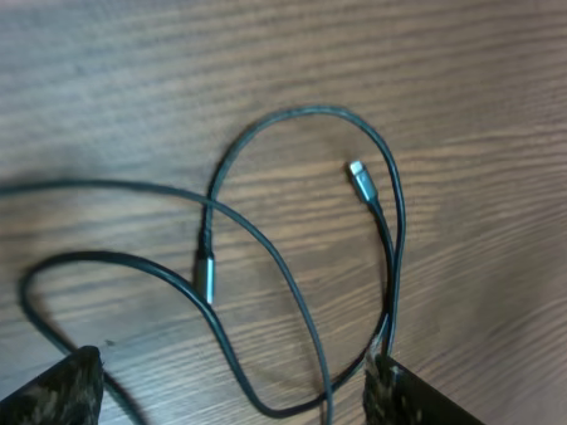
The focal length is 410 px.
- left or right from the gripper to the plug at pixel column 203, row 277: Left
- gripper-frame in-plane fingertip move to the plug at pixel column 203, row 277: Left: 1 in and down: 2 in
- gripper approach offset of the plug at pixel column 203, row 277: 5 in
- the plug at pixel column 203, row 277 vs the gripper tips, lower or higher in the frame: Higher
